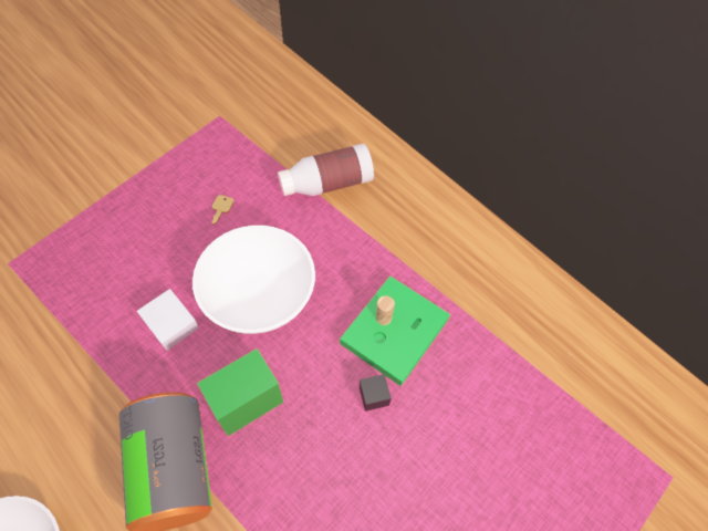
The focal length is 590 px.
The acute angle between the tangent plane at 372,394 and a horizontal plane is 0°.
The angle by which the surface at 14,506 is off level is 57°.
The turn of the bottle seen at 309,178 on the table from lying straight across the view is 19°.
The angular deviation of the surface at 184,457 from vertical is 50°.
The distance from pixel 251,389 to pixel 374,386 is 125 millimeters.
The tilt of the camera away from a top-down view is 29°.
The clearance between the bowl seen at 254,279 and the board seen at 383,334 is 52 millimeters.
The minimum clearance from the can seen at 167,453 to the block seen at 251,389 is 8 millimeters.
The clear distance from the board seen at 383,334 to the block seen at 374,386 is 7 millimeters.
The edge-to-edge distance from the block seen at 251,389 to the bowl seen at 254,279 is 24 millimeters.
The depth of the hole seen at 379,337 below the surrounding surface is 4 millimeters.
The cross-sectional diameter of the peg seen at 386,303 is 18 millimeters.
